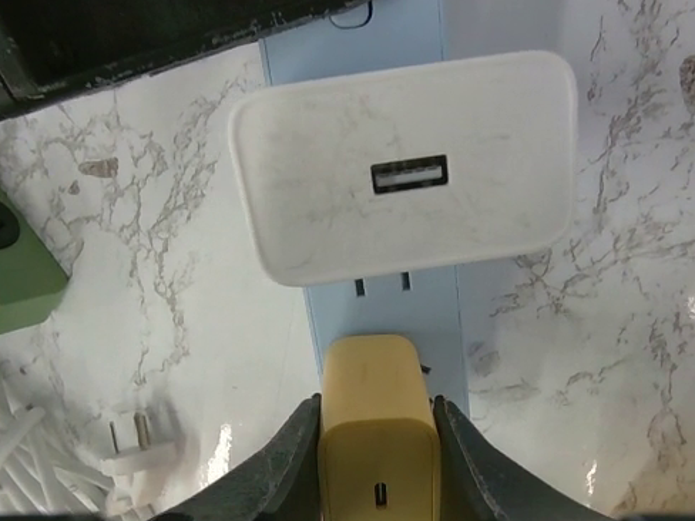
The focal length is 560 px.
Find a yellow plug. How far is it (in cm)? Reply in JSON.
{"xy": [380, 440], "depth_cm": 12.0}
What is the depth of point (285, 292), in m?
0.231
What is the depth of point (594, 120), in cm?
16.6
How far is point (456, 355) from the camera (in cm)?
16.4
